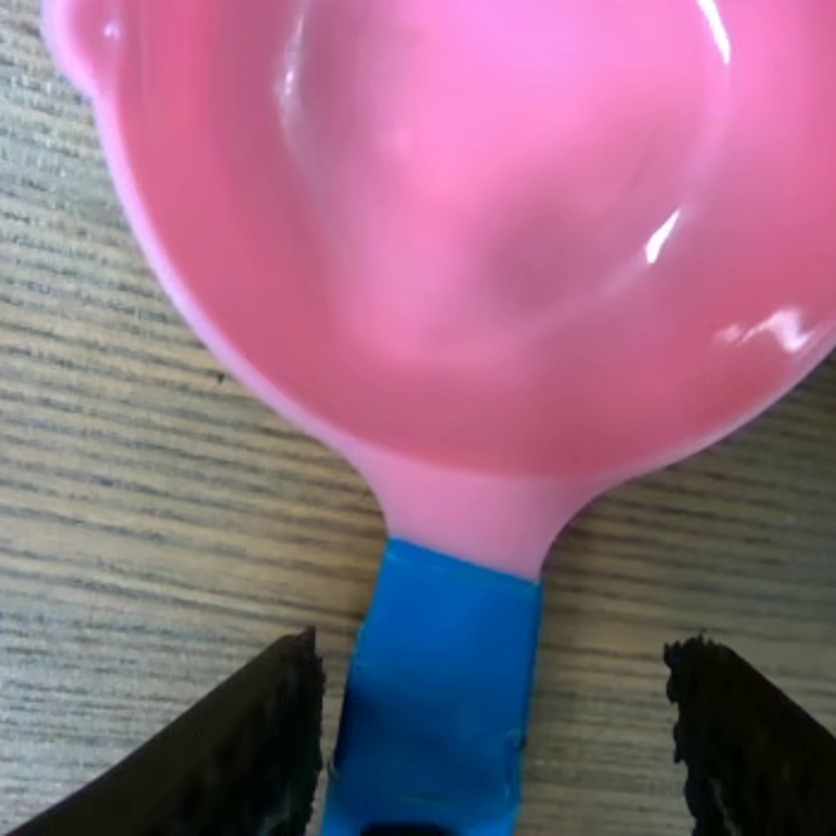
Prompt: How far left or right of the fingertips is the blue handle, in cm?
Response: Roughly 0.7 cm left.

Prompt: State the up/down offset of the blue handle from the gripper's pointing line in the tool frame. Give it in cm.
Response: 1.0 cm up in the tool frame.

